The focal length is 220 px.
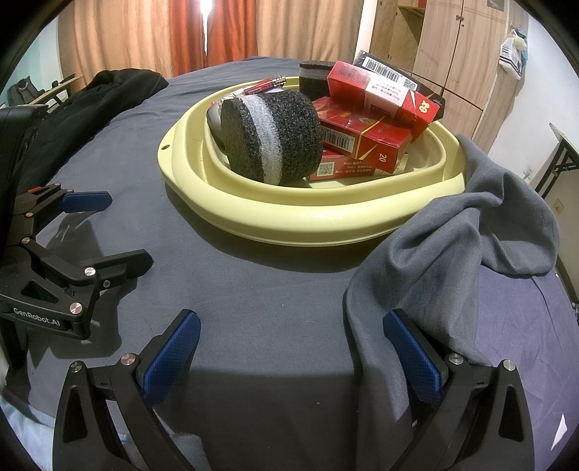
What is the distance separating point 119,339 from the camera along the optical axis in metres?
0.109

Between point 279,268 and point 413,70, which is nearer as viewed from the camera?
point 279,268

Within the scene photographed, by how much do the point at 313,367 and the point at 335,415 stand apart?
3.1 cm

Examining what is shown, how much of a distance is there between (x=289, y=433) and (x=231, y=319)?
0.074 m

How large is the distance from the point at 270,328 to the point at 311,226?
0.062 meters

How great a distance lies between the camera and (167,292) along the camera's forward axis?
0.132 m

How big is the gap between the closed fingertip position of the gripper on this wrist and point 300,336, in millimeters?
18

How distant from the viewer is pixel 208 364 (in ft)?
0.352

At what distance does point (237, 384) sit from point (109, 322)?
0.341ft

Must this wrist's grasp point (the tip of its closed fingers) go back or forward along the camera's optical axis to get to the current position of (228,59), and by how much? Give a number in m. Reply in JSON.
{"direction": "forward", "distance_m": 0.859}

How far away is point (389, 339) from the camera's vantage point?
10.8cm

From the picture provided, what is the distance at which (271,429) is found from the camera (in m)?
0.086

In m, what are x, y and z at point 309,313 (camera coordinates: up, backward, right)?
(-0.041, -0.129, 0.010)

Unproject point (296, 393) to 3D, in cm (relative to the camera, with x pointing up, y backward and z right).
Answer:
(-7.8, -10.0, 0.1)

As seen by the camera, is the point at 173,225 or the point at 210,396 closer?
the point at 210,396

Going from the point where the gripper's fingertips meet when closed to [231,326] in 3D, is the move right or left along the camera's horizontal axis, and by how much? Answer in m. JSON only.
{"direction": "left", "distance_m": 0.037}

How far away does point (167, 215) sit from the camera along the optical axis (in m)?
0.170

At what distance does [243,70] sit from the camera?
0.434m

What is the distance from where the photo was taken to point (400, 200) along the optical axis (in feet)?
0.392

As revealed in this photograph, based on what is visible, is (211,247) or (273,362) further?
(211,247)

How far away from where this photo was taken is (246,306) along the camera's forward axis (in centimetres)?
12.9

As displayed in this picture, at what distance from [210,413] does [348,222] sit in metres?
0.129

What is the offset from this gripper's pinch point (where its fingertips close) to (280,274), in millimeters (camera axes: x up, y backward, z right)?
(18, -15, -9)

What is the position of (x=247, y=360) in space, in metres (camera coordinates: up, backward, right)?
(-0.063, -0.110, -0.025)

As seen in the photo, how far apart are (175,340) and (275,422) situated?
66mm

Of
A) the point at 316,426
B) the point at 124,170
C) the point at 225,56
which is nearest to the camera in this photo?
the point at 316,426

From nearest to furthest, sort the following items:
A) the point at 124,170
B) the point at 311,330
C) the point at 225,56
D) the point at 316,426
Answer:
the point at 316,426
the point at 311,330
the point at 124,170
the point at 225,56
